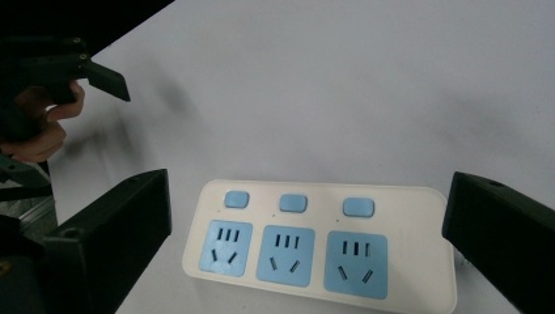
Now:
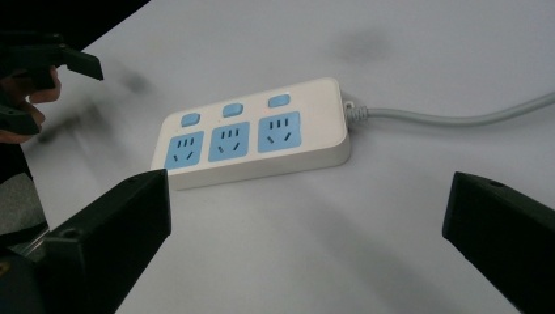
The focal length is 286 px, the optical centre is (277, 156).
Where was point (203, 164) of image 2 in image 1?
[249, 279]
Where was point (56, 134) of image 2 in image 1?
[84, 148]
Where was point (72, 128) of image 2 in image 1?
[100, 145]
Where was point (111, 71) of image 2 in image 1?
[145, 74]
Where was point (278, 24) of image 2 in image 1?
[356, 56]
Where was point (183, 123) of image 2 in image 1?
[228, 203]
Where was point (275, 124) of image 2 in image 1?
[351, 248]
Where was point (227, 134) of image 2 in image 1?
[283, 240]
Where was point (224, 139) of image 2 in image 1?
[279, 248]
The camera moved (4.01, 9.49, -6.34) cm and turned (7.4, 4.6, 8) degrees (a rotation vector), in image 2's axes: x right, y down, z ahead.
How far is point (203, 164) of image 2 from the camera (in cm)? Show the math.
Match in image 1: (249, 279)
Lens distortion: small
With the camera's turn undone = (249, 279) rotated by (-7.4, -4.6, -8) degrees = (244, 332)
Disparity in y = 332 - 164 = 168 px
Pixels from centre = 332 - 156 = 176 px
Depth = (focal length * move down - pixels from centre * move ahead) / disparity = (286 * 9.49 - 176 * (-6.34)) / 168 = (2714.14 - (-1115.84)) / 168 = 3829.98 / 168 = 22.8 cm
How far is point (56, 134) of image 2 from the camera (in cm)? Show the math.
Match in image 1: (84, 148)
Lens distortion: small
With the camera's turn undone = (84, 148) rotated by (-7.4, -4.6, -8) degrees = (50, 216)
Disparity in y = 216 - 134 = 82 px
Pixels from centre = 216 - 156 = 60 px
Depth = (focal length * move down - pixels from centre * move ahead) / disparity = (286 * 9.49 - 60 * (-6.34)) / 82 = (2714.14 - (-380.4)) / 82 = 3094.54 / 82 = 37.7 cm
